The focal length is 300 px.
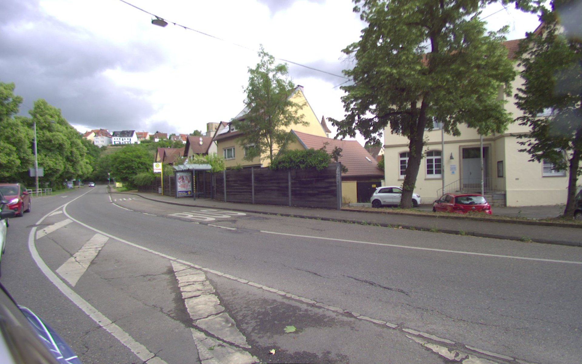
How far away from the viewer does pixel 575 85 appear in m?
7.70

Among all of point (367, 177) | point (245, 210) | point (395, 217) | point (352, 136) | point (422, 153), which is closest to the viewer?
point (395, 217)

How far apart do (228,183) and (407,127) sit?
1109 centimetres

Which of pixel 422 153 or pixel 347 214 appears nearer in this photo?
pixel 347 214

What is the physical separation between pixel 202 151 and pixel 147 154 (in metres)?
9.43

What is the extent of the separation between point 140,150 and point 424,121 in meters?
48.5

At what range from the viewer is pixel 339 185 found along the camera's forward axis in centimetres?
1320

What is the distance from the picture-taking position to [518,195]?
762 inches

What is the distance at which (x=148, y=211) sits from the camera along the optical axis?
17.7m

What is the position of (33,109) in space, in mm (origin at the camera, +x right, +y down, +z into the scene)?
(-41269, -11311, 49284)

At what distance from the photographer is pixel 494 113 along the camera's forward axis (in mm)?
12342

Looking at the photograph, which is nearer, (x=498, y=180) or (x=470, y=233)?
(x=470, y=233)

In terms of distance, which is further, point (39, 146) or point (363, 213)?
point (39, 146)

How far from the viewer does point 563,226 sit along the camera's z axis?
8.02 meters

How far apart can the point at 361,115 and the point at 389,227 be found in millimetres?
7514

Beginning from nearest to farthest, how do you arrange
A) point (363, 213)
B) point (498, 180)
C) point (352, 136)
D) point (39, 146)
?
point (363, 213) → point (352, 136) → point (498, 180) → point (39, 146)

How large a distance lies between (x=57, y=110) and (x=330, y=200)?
65608 mm

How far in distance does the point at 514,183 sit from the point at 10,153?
4796 centimetres

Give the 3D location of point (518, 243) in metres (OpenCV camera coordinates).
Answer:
(5.22, 1.37, 6.79)

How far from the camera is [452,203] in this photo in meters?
13.9

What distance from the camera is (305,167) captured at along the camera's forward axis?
47.1ft

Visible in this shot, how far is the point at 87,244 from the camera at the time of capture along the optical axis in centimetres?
773

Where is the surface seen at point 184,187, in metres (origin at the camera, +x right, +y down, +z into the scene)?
(-8.91, 0.54, 26.43)
